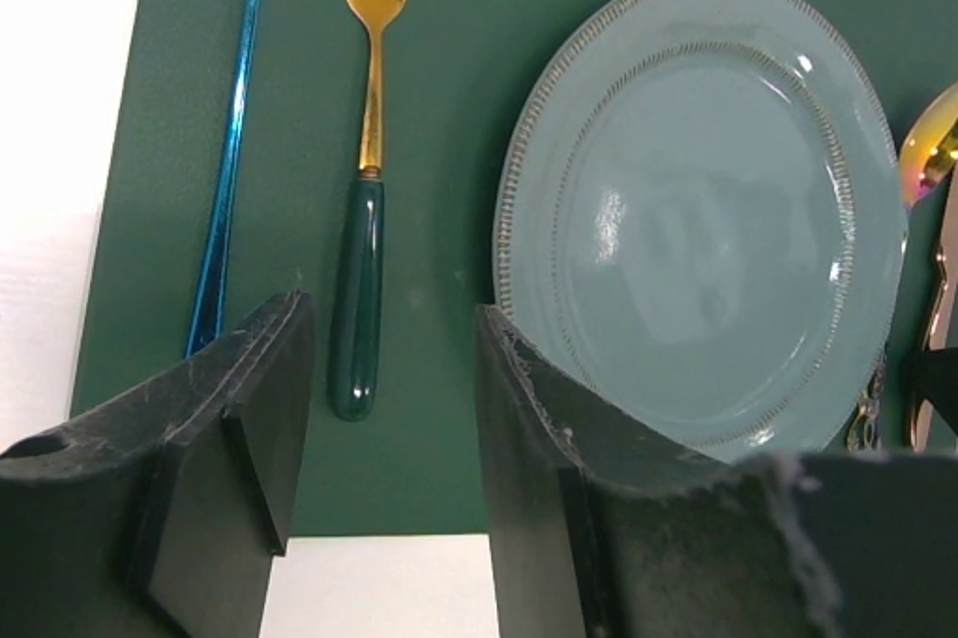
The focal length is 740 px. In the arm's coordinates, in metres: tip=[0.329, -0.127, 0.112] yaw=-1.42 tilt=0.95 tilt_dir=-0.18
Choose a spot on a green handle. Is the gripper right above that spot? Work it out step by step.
Green handle: pixel (359, 293)
Where the gripper would land: (275, 277)
Error right in the image: about 0.027 m
Error up in the image: about -0.006 m
Image right, in the arm's axes = (cos(yaw), sin(yaw)) = (cos(-1.42), sin(-1.42)) = (0.150, -0.989)
Image up, in the arm's axes = (-sin(yaw), cos(yaw)) = (0.989, 0.150)
Move = error right * image right + error up * image up = 0.027 * (0.150, -0.989) + (-0.006) * (0.989, 0.150) = (-0.002, -0.028) m
New position = tip + move = (0.329, -0.127) + (-0.002, -0.028) = (0.327, -0.155) m
Length of the move = sqrt((-0.002)^2 + (-0.028)^2) = 0.028 m
Lined up (within 0.02 m)? 0.028 >= 0.02, so no
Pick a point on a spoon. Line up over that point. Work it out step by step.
Spoon: pixel (928, 152)
Where the gripper would land: (275, 277)
Error right in the image: about 0.320 m
Error up in the image: about 0.055 m
Image right, in the arm's axes = (cos(yaw), sin(yaw)) = (cos(-1.42), sin(-1.42)) = (0.150, -0.989)
Image up, in the arm's axes = (-sin(yaw), cos(yaw)) = (0.989, 0.150)
Move = error right * image right + error up * image up = 0.320 * (0.150, -0.989) + 0.055 * (0.989, 0.150) = (0.102, -0.308) m
New position = tip + move = (0.329, -0.127) + (0.102, -0.308) = (0.431, -0.435) m
Length of the move = sqrt(0.102^2 + (-0.308)^2) = 0.324 m
Lined up before moving (within 0.02 m)? 0.324 >= 0.02, so no
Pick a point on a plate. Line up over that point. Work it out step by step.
Plate: pixel (700, 226)
Where the gripper would land: (275, 277)
Error right in the image: about 0.179 m
Error up in the image: about 0.017 m
Image right, in the arm's axes = (cos(yaw), sin(yaw)) = (cos(-1.42), sin(-1.42)) = (0.150, -0.989)
Image up, in the arm's axes = (-sin(yaw), cos(yaw)) = (0.989, 0.150)
Move = error right * image right + error up * image up = 0.179 * (0.150, -0.989) + 0.017 * (0.989, 0.150) = (0.044, -0.174) m
New position = tip + move = (0.329, -0.127) + (0.044, -0.174) = (0.373, -0.301) m
Length of the move = sqrt(0.044^2 + (-0.174)^2) = 0.179 m
Lined up before moving (within 0.02 m)? 0.179 >= 0.02, so no
